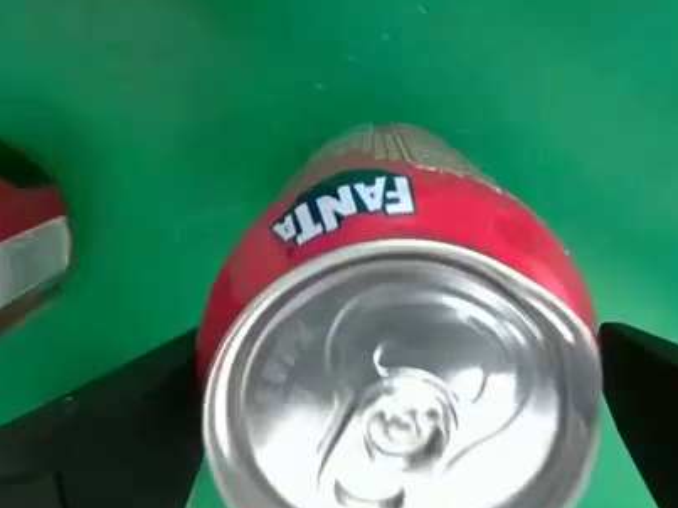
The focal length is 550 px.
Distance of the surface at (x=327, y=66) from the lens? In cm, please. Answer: 17.8
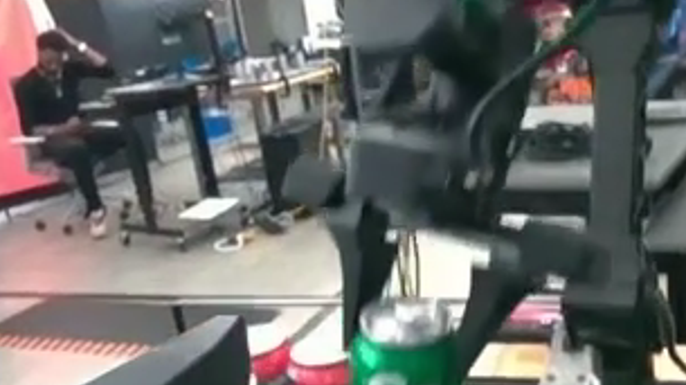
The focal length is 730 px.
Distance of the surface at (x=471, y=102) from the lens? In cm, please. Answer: 38.2
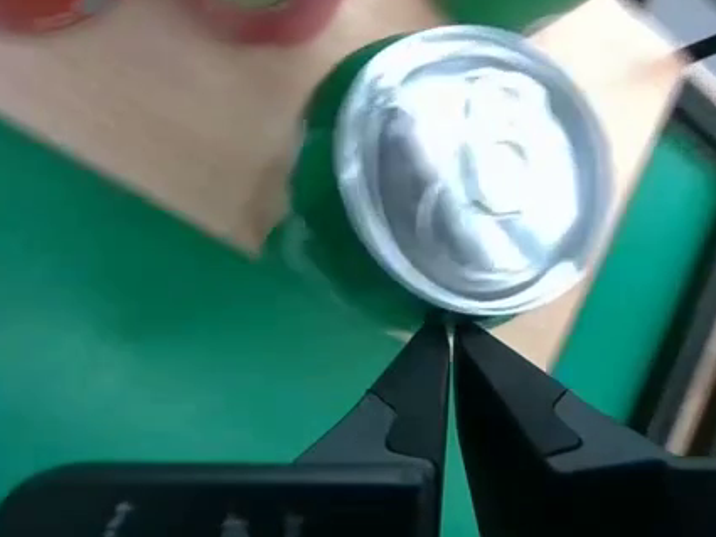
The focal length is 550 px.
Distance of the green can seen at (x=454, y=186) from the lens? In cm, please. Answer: 9.9
